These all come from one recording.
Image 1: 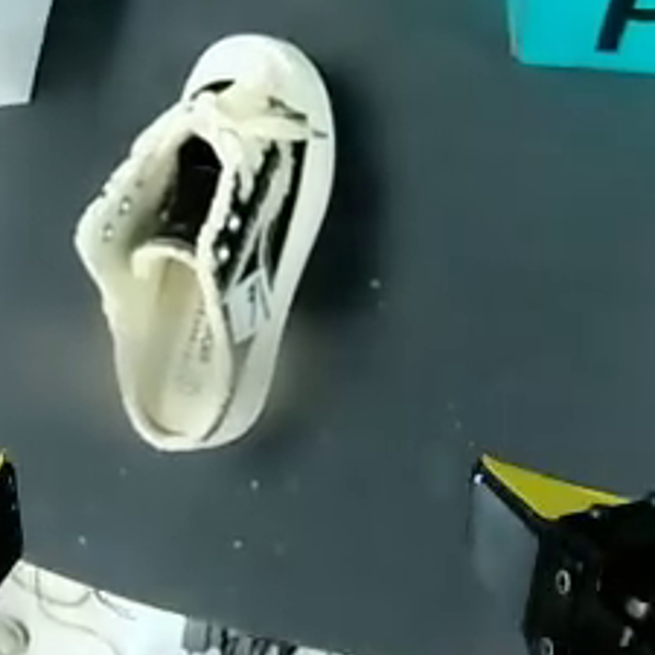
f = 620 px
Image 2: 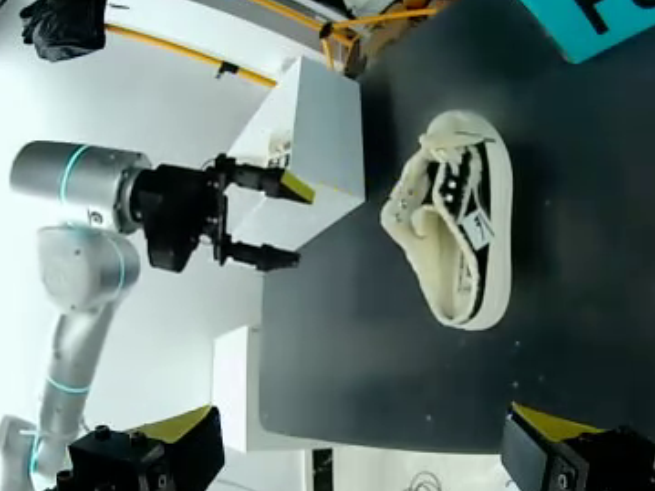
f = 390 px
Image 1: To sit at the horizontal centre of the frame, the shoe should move right.
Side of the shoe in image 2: right.
